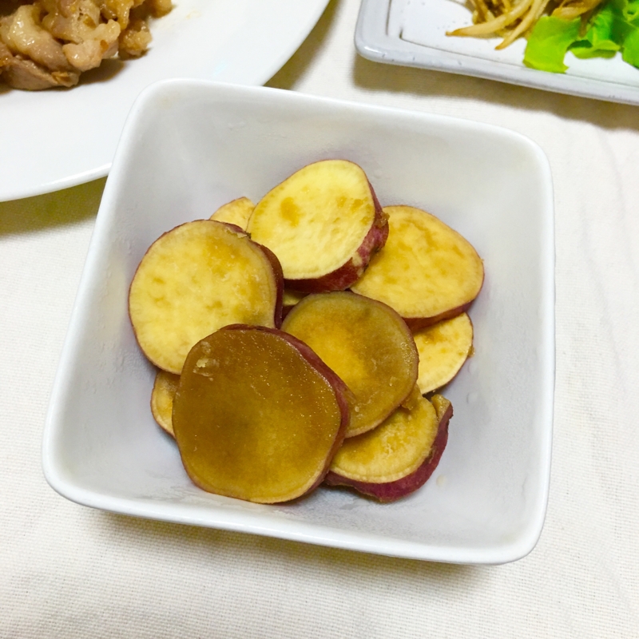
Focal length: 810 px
### Answer this for the image: the surface at (560, 482) closer to the camera than the surface at (283, 373)?
[1] No [2] Yes
1

### What's the distance from my viewpoint to the sweet potato slice with purple skin seen at (257, 415)?
[1] 11.7 centimeters [2] 6.7 centimeters [3] 20.6 centimeters
3

### Looking at this photo, what's the depth of the square bowl rim?
[1] 13.2 centimeters [2] 19.4 centimeters [3] 28.4 centimeters
2

### i need the depth for the surface at (512, 464)
[1] 6.3 centimeters [2] 20.8 centimeters [3] 11.5 centimeters [4] 37.8 centimeters
2

### Tell me the distance between the square bowl rim seen at (257, 518) and the sweet potato slice with purple skin seen at (257, 415).
2.6 centimeters.

### Need depth of the surface at (541, 470) from the camera.
[1] 10.1 centimeters [2] 20.0 centimeters [3] 39.5 centimeters
2

